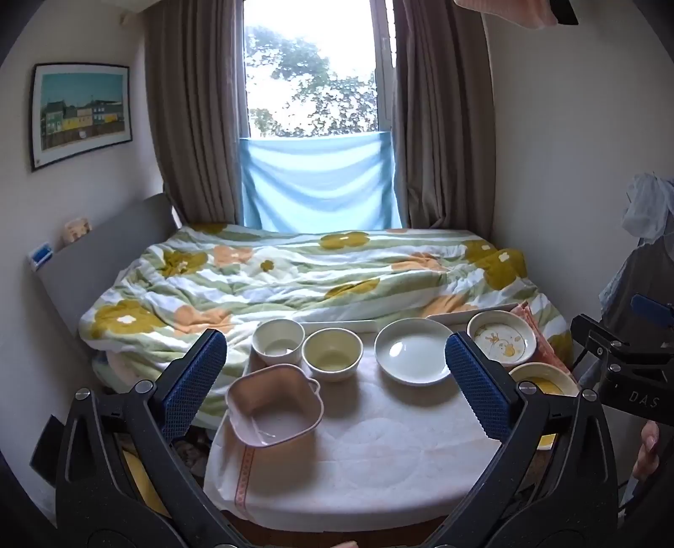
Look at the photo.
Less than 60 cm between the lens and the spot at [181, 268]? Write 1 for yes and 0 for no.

0

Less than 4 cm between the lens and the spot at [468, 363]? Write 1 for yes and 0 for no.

0

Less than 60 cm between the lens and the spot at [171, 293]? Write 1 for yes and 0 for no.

0

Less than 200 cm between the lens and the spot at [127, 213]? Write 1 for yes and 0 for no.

1

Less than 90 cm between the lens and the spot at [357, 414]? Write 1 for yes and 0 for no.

1

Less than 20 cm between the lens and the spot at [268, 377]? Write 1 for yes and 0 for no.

0

